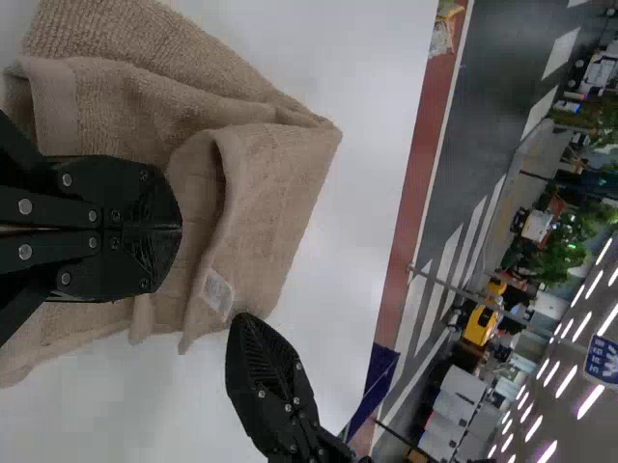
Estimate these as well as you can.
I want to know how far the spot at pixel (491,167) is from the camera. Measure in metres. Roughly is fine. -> Approx. 5.03 metres
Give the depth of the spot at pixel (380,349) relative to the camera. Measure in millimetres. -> Approx. 2373 millimetres
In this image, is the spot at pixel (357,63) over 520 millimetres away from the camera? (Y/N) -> N
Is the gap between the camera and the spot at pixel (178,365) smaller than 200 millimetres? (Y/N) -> N
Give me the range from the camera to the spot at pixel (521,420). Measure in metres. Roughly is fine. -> Approx. 7.84 metres
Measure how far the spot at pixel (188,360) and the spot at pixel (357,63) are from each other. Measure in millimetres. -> Approx. 320 millimetres
